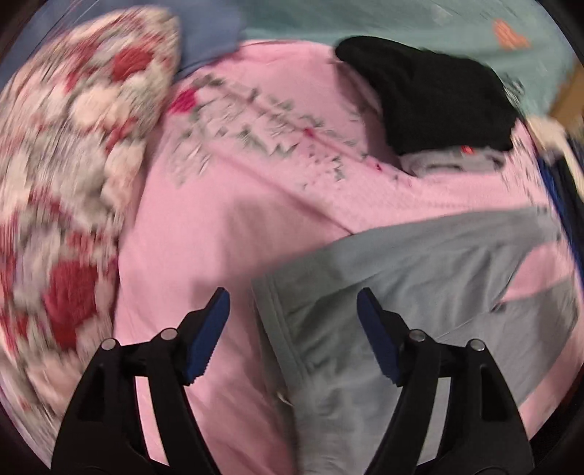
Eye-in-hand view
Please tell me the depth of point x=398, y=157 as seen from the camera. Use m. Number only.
0.223

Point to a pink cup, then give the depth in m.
not in frame

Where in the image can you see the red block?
red block not visible

